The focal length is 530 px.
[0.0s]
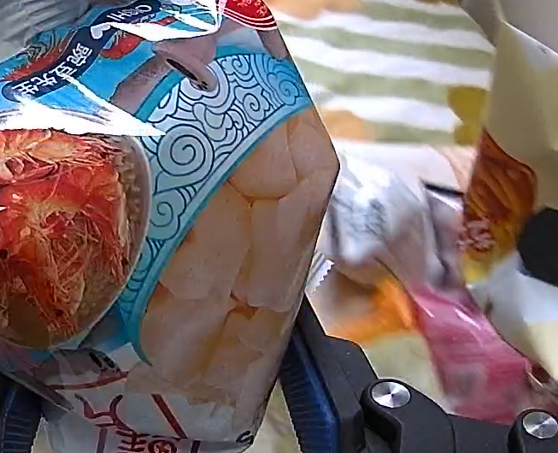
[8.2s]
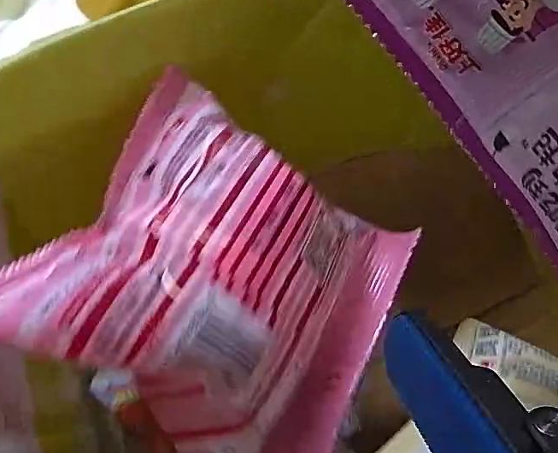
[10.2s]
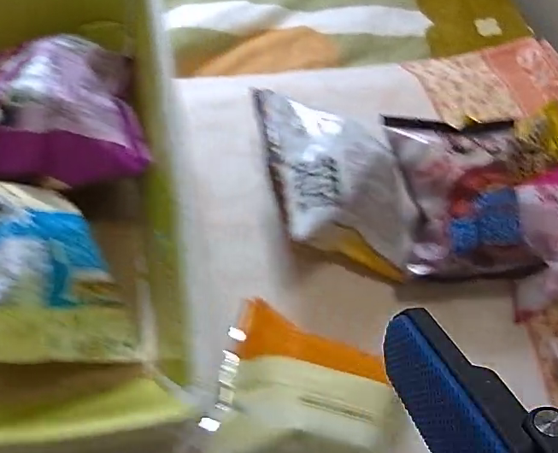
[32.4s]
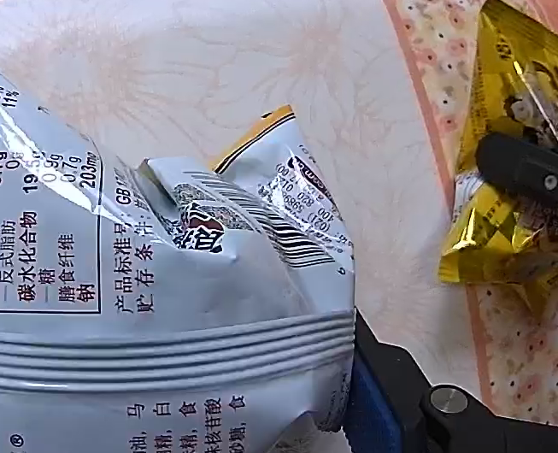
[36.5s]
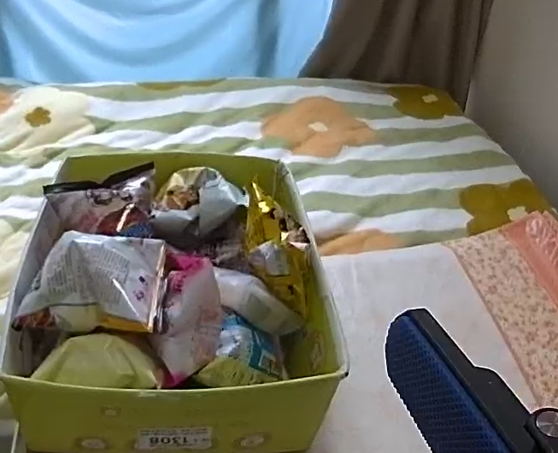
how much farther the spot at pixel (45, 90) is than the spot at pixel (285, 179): 0.678 m.
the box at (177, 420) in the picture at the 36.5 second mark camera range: 0.360 m.
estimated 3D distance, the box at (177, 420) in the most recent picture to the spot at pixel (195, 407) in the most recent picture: 0.021 m.
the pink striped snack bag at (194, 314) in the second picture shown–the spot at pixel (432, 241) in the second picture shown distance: 0.165 m.
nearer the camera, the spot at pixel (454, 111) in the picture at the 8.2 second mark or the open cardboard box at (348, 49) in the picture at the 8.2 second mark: The spot at pixel (454, 111) in the picture at the 8.2 second mark.
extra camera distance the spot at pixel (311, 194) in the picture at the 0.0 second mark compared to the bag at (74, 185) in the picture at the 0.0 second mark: 0.031 m.
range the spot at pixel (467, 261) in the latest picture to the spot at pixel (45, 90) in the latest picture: 1.115 m.
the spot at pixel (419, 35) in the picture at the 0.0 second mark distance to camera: 1.075 m.
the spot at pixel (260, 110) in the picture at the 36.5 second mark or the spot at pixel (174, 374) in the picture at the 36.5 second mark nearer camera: The spot at pixel (174, 374) in the picture at the 36.5 second mark.
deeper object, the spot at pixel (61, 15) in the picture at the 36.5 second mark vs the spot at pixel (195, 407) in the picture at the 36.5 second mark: The spot at pixel (61, 15) in the picture at the 36.5 second mark.
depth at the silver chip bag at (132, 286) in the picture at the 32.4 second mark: 0.071 m.
